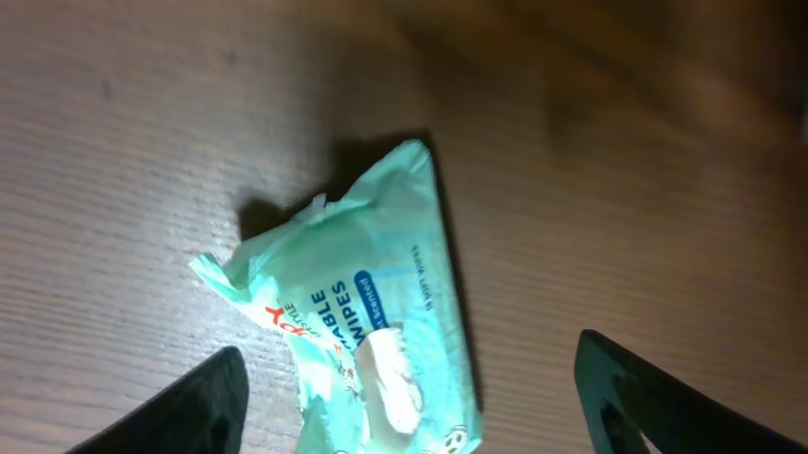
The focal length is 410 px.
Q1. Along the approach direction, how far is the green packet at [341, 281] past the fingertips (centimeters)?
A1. 2.4 cm

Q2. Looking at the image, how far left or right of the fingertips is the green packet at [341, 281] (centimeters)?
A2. left: 1.6 cm

